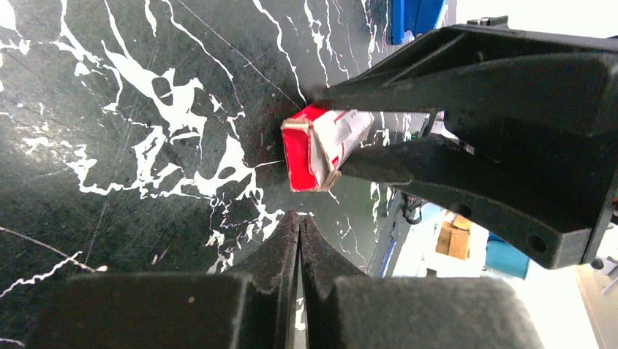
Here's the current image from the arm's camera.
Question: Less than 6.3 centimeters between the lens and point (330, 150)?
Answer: no

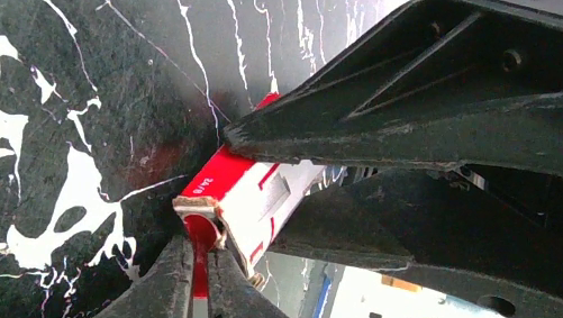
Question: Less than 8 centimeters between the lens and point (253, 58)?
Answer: no

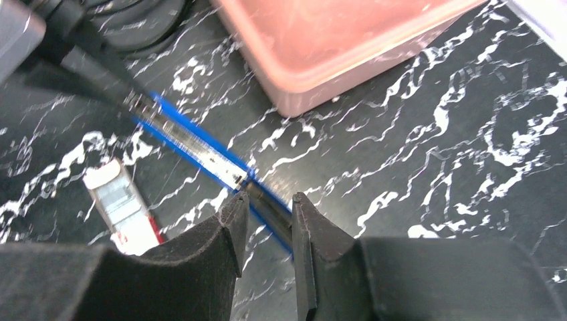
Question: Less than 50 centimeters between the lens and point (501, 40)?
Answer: yes

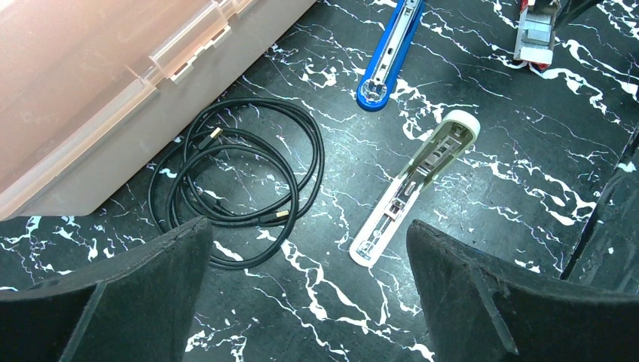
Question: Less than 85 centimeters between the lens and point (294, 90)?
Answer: yes

